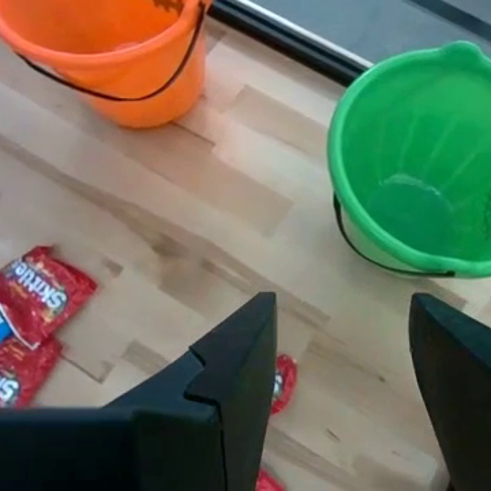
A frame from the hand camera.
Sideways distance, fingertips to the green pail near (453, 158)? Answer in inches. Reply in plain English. The horizontal offset in the image from the tool tip to the green pail near (453, 158) is 4.5 inches to the right.
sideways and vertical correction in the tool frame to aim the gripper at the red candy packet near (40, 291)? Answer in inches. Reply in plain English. The sideways and vertical offset from the gripper's axis to the red candy packet near (40, 291) is 9.2 inches to the left and 4.3 inches down.
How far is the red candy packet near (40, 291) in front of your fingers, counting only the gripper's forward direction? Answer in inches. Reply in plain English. In the pointing direction, the distance still to close between the jaws and the red candy packet near (40, 291) is 9.0 inches.
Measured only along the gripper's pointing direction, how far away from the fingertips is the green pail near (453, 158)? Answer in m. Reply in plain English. Along the tool axis, the green pail near (453, 158) sits beyond the tool tip by 0.303 meters.
